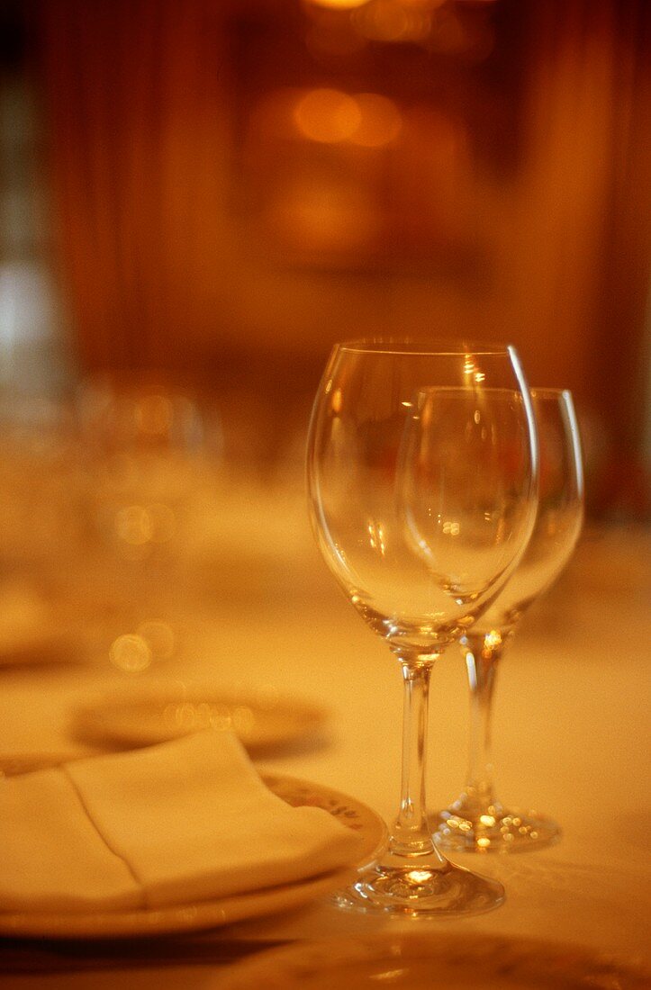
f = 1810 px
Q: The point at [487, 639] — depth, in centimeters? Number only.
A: 83.3
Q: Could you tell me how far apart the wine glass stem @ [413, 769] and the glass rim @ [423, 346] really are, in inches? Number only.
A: 6.5
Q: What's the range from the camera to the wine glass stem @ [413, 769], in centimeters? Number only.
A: 70.7
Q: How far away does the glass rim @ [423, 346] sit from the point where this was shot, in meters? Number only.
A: 0.709
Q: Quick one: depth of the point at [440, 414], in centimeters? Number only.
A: 69.7
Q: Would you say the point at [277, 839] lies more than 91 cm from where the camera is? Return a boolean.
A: false
